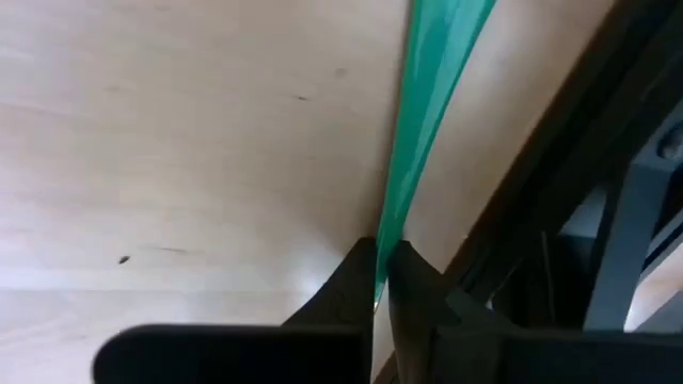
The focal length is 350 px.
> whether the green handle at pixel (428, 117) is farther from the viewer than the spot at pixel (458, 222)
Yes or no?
no
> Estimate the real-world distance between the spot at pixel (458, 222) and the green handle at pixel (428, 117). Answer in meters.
About 0.042 m apart.
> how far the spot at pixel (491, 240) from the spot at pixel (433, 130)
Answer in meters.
0.053 m or so.
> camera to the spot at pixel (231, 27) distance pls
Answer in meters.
Close to 0.065 m.
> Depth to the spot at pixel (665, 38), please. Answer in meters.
0.085 m, roughly.
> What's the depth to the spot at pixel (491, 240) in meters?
0.119 m.
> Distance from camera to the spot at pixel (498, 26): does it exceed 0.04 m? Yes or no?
yes
